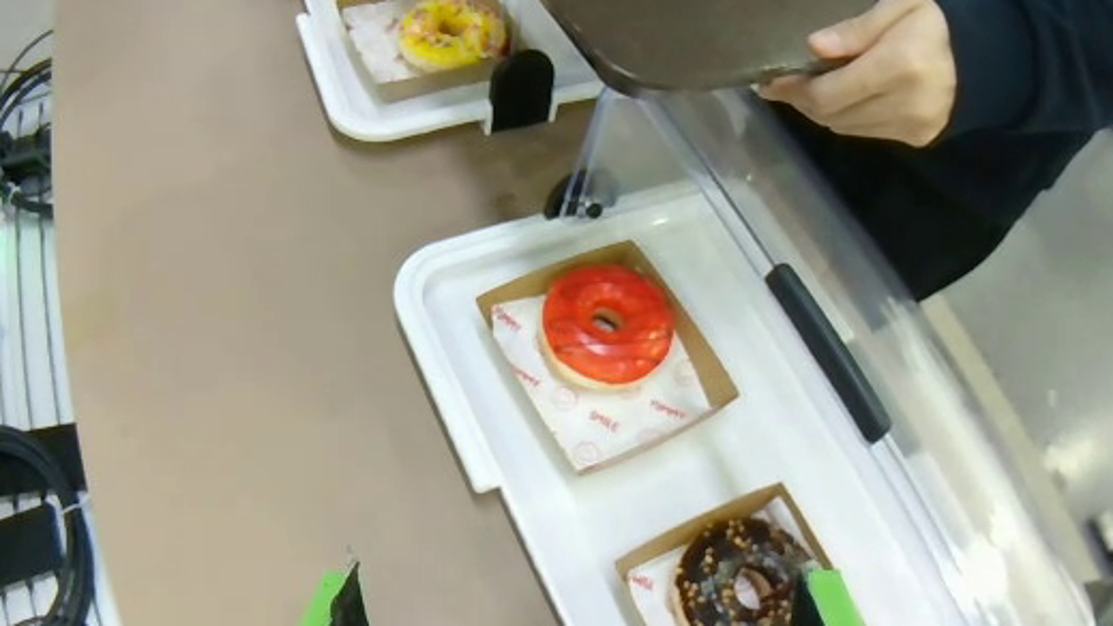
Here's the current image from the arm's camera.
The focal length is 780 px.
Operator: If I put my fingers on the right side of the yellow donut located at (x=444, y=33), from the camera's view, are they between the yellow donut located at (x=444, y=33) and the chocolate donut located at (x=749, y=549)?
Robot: Yes
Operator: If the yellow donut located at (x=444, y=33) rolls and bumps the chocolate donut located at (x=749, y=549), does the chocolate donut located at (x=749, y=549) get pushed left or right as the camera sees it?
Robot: Right
